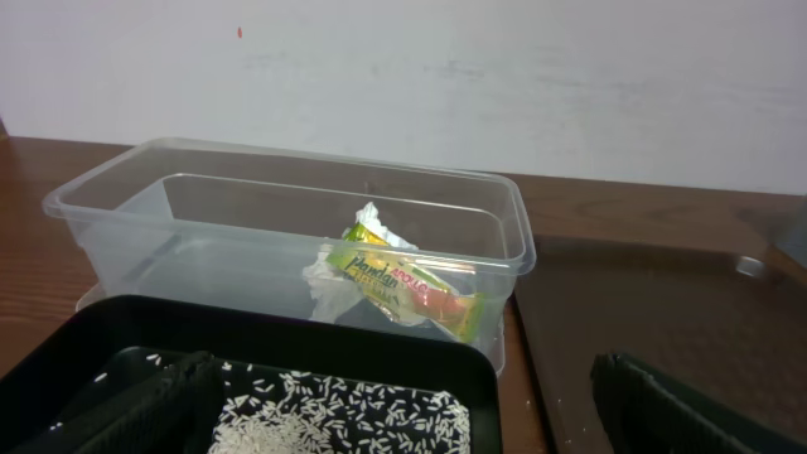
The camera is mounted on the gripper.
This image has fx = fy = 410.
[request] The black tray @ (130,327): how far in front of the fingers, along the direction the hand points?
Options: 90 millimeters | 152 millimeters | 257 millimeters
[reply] 152 millimeters
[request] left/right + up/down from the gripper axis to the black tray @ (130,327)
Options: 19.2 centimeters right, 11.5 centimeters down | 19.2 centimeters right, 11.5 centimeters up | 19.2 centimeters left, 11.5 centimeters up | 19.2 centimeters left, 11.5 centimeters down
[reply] 19.2 centimeters left, 11.5 centimeters down
